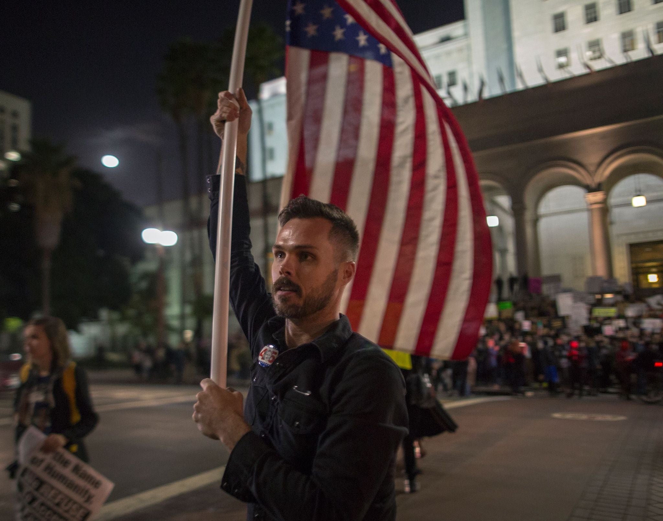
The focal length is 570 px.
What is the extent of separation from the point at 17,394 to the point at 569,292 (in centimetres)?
2247

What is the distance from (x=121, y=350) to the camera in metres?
51.3

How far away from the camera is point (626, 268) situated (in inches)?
1342

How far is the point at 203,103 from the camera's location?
32969 millimetres

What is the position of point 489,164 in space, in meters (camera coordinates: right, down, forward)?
(8.58, -5.21, 30.89)

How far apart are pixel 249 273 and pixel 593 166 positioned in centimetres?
2880

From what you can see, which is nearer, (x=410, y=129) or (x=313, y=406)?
(x=313, y=406)

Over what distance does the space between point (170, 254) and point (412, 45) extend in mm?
50347

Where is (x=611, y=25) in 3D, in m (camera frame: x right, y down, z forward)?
(20.14, -16.92, 41.00)

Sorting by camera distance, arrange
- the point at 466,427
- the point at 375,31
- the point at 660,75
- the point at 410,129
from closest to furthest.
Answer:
the point at 375,31, the point at 410,129, the point at 466,427, the point at 660,75

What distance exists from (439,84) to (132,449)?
164ft

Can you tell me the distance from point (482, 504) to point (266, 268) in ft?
87.2

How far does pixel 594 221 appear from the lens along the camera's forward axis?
1099 inches

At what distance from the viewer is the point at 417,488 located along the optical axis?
6.02m

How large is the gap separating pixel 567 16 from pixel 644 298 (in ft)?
102

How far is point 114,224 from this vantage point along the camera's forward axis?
1597 inches

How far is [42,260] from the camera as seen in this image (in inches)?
1351

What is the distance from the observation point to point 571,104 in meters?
28.6

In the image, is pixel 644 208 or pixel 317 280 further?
pixel 644 208

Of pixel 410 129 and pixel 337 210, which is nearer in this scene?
pixel 337 210

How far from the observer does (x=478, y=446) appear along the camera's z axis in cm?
822

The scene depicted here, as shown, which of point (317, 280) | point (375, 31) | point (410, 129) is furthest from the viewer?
point (410, 129)

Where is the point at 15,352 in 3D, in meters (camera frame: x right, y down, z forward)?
(-15.57, 4.52, 28.00)
